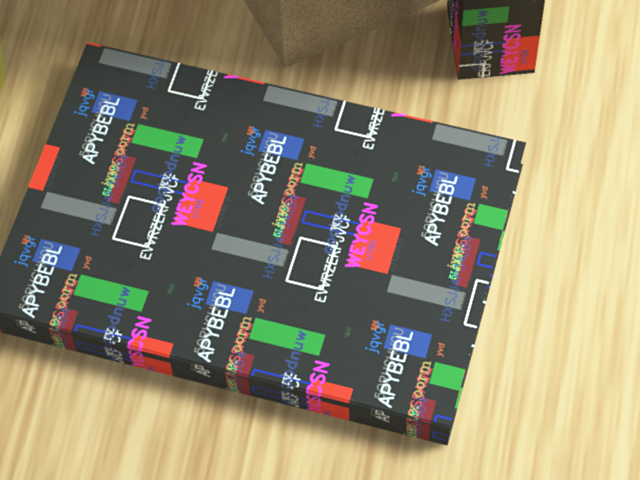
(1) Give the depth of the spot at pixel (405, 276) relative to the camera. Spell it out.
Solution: eighty-eight centimetres
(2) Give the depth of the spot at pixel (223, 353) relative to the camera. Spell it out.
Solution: eighty-seven centimetres
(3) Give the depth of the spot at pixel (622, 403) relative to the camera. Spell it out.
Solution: eighty-seven centimetres
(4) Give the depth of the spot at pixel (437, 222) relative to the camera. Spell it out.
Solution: eighty-nine centimetres
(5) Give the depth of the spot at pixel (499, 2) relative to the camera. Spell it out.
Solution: ninety centimetres
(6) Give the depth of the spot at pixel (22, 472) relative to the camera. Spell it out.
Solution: eighty-six centimetres
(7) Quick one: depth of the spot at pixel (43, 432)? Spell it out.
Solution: eighty-seven centimetres
